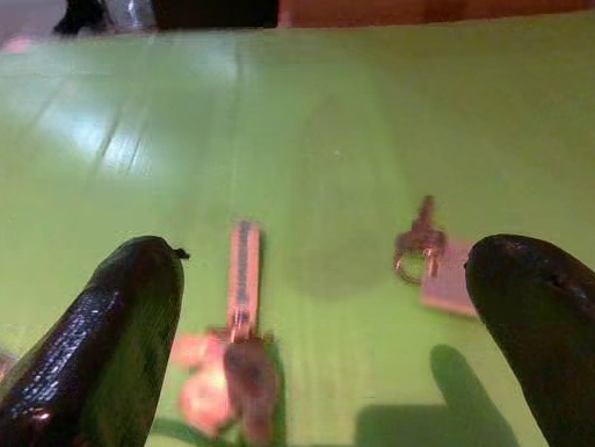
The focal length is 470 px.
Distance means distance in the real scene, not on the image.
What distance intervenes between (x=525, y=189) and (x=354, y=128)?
12.3 centimetres

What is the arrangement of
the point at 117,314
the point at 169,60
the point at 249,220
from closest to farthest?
the point at 117,314 < the point at 249,220 < the point at 169,60

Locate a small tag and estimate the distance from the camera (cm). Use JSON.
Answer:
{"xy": [434, 267], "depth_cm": 24.3}

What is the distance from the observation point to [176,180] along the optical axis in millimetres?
303

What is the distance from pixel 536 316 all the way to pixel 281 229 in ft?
0.637

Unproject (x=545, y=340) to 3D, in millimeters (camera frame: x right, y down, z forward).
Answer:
(42, 20, 78)

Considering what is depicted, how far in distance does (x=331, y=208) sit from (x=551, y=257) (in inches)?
7.84

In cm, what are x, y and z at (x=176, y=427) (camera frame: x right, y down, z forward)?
(-4.8, 8.1, 18.6)

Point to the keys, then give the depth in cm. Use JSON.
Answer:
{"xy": [234, 358], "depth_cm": 19.2}

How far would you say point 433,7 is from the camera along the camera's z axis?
0.494 meters

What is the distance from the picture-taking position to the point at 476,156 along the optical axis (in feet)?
1.029

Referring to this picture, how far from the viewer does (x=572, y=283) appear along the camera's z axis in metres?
0.074

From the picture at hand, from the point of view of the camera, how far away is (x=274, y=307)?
22.9 centimetres

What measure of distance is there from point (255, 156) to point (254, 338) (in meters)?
0.147

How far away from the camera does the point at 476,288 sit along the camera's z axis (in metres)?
0.101

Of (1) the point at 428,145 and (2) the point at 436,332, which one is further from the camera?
(1) the point at 428,145

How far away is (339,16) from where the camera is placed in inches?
19.58

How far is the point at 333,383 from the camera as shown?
199mm
